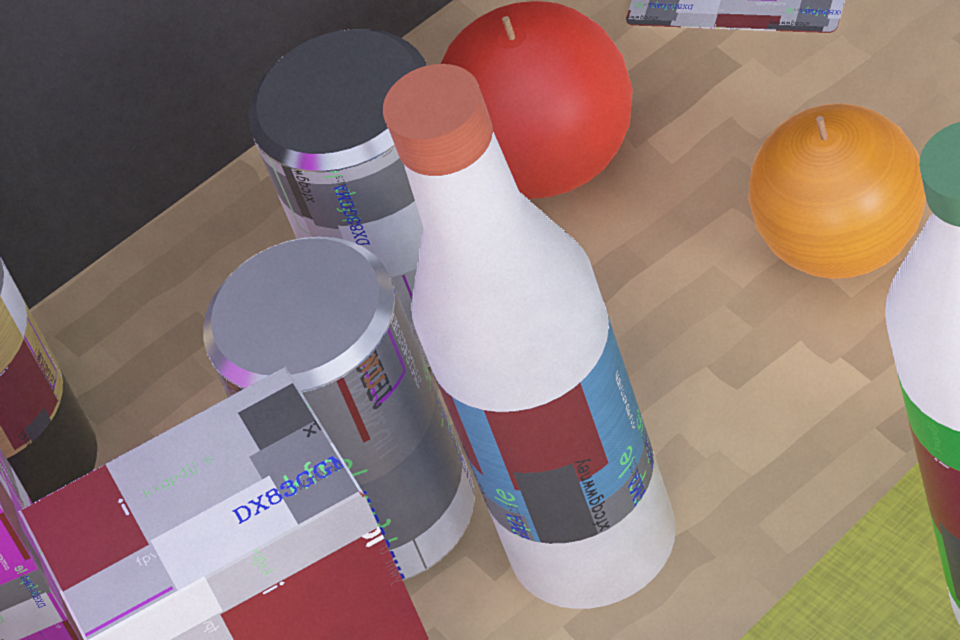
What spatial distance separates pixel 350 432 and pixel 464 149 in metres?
0.15

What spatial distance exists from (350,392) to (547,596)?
0.11 meters

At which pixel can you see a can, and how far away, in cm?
[350, 382], 111.0 cm

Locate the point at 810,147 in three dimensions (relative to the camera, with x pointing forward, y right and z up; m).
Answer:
(1.199, 0.117, 0.061)

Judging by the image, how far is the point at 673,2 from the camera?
4.396ft

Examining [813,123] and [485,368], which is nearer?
[485,368]

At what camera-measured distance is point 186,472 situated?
104.8cm

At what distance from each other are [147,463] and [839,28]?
0.39m

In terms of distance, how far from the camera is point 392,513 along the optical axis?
3.816ft

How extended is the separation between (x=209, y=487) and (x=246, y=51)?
0.32m

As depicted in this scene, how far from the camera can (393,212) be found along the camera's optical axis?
1185 mm

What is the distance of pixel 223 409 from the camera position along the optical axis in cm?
106.1

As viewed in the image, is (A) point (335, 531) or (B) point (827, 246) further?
(B) point (827, 246)

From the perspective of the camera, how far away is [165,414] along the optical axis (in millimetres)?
1270

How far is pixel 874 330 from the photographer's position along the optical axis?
3.989 ft

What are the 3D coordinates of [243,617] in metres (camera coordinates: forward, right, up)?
(1.041, -0.073, -0.091)

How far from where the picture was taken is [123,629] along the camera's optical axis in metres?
1.02

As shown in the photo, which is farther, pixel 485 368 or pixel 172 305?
pixel 172 305
